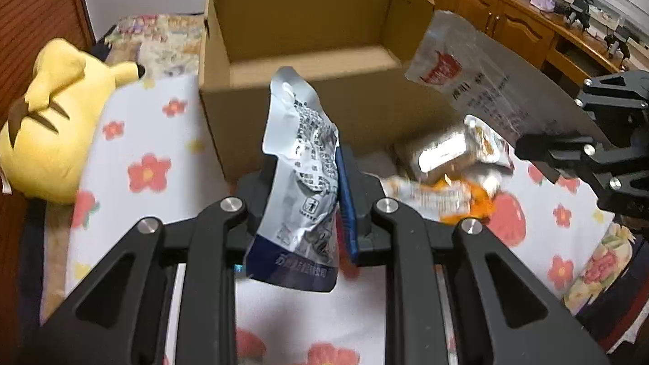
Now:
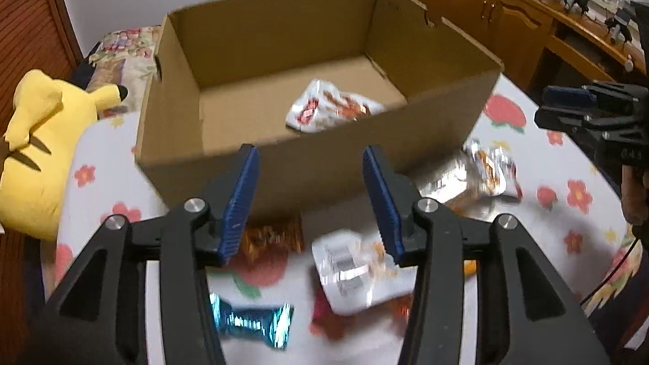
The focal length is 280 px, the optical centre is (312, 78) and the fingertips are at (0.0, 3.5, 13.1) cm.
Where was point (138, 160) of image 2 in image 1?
[200, 88]
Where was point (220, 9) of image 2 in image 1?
out of view
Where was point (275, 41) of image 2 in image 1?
[302, 23]
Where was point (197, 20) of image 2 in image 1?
out of view
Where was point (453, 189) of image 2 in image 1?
[453, 149]
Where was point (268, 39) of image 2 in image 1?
[296, 21]
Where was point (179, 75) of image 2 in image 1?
[218, 42]
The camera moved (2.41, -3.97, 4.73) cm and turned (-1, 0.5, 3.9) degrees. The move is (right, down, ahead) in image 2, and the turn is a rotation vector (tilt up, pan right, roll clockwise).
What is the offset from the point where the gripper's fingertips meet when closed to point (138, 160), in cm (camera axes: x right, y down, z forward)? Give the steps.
Same point in image 1: (200, 88)
Lens distortion: too large to triangulate
Estimated depth: about 13.5 cm
Right of the camera: about -10.2 cm
Down from the camera: about 4.7 cm
Offset = (right, down, depth) - fingertips = (-10.2, 4.7, 13.5) - (0.0, 3.5, 13.1) = (-10.2, 1.2, 0.4) cm
Between the fingers? no
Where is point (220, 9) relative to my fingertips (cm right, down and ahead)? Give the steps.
Same point in image 1: out of view, so can't triangulate
Estimated depth: about 32.7 cm
Right of the camera: about -11.4 cm
Down from the camera: about -8.6 cm
Offset = (right, down, depth) - fingertips = (-11.4, -8.6, 32.7) - (0.0, 3.5, 13.1) = (-11.4, -12.1, 19.6) cm
Between the fingers? no
